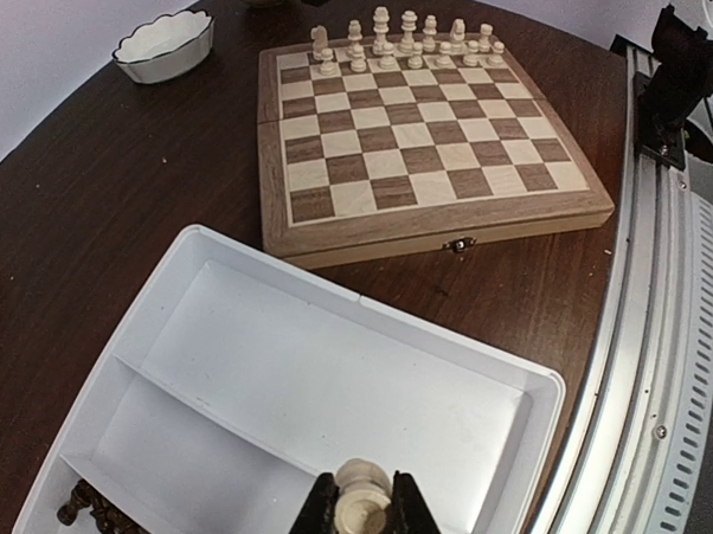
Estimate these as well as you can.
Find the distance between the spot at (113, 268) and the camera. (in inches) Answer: 11.7 in.
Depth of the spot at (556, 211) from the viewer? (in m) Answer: 0.284 m.
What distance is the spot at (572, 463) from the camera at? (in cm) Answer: 21.4 cm.
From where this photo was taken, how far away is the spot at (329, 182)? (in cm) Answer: 29.9 cm.
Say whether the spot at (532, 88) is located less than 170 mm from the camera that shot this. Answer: No.
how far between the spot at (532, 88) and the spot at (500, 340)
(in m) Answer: 0.276 m.
